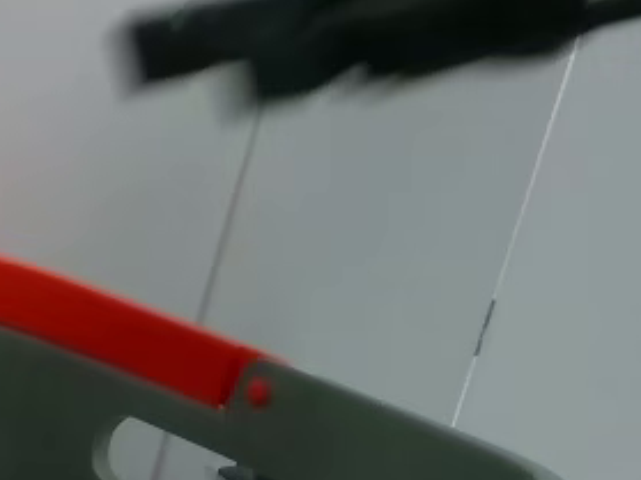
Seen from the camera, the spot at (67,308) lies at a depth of fifty centimetres.
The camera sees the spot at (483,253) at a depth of ninety-six centimetres.
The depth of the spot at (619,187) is ninety-eight centimetres.
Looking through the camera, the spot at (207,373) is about forty-eight centimetres away.
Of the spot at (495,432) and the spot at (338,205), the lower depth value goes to the spot at (338,205).
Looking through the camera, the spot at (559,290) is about ninety-nine centimetres away.
